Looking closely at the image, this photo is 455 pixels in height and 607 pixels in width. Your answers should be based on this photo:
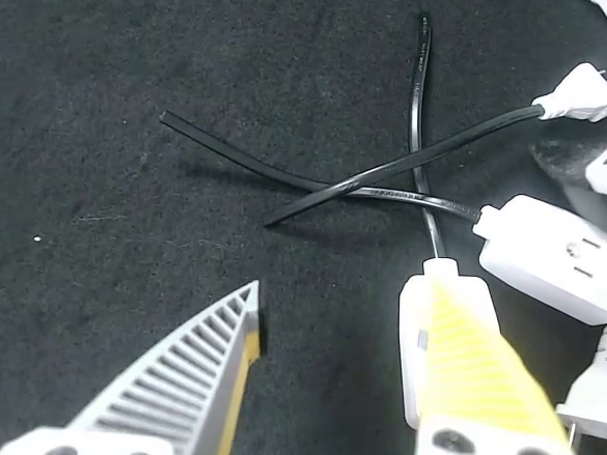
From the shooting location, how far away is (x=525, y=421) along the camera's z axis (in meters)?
0.084

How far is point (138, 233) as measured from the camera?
0.183 metres

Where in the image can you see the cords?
(309,188)

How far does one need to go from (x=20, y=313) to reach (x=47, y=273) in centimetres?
1.7

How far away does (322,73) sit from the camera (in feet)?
0.697

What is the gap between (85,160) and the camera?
19.3 cm

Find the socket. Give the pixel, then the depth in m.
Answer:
(558, 258), 0.167 m

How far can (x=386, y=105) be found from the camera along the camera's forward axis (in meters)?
0.208

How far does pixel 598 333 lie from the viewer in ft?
0.587

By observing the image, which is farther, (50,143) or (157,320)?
(50,143)

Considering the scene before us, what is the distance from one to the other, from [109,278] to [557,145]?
0.187m

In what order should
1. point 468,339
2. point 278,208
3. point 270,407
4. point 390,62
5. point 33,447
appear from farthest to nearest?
point 390,62 > point 278,208 > point 270,407 > point 468,339 > point 33,447

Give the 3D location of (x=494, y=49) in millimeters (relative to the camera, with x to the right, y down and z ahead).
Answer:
(88, -83, 221)

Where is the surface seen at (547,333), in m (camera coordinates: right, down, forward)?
(0.090, 0.039, 0.178)

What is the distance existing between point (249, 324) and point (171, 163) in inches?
4.16

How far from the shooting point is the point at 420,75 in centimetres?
21.2

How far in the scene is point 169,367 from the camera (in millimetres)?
93

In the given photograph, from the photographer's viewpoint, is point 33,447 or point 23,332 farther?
point 23,332

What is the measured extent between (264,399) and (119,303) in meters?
0.064
